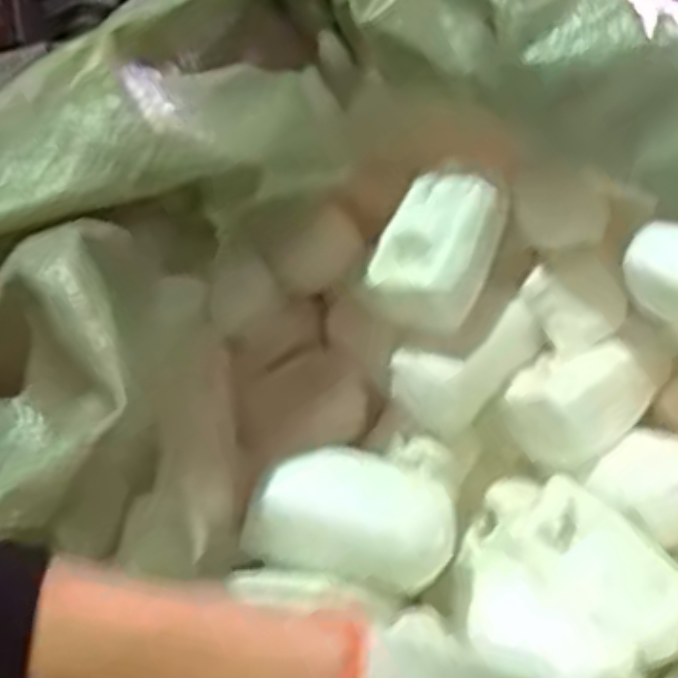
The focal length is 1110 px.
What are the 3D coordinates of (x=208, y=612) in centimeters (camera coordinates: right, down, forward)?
(-4.0, 8.4, 35.7)

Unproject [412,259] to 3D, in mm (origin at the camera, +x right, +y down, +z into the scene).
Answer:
(42, -45, 636)

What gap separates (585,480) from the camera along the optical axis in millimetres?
670

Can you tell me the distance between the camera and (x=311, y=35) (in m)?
0.609

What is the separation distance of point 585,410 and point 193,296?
0.250 meters

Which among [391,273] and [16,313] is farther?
[391,273]

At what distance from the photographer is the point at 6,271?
1.605ft

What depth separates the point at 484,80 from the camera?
59.5 centimetres

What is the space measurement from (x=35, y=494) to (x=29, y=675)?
11.7 centimetres

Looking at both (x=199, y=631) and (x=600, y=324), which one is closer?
(x=199, y=631)

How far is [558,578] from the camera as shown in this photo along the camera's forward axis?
2.121ft

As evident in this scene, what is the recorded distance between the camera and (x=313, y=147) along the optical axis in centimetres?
56.2

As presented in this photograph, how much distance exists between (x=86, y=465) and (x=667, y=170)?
32.8 centimetres

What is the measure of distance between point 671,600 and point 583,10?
0.326m

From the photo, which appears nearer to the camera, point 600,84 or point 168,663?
point 168,663

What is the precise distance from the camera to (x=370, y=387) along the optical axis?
2.279ft

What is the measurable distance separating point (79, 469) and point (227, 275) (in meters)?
0.251

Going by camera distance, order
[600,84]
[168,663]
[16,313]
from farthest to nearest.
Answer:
[600,84]
[16,313]
[168,663]

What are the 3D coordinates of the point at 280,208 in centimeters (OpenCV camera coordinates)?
(-3.7, -8.3, 70.8)

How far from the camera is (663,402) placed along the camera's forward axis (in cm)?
69.8

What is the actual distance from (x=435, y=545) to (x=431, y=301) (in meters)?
0.135

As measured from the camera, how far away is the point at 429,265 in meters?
0.624

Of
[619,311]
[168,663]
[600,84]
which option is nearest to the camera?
[168,663]
